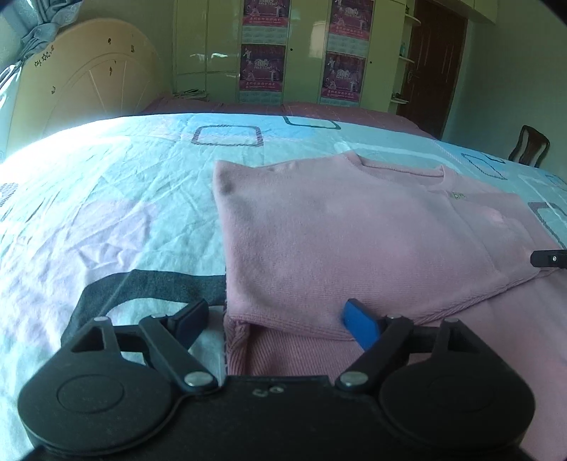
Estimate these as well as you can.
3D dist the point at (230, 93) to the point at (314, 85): 0.75 m
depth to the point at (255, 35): 1.72 m
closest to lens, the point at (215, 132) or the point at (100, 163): the point at (100, 163)
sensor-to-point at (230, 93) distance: 2.06 m
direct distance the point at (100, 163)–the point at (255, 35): 2.18 m
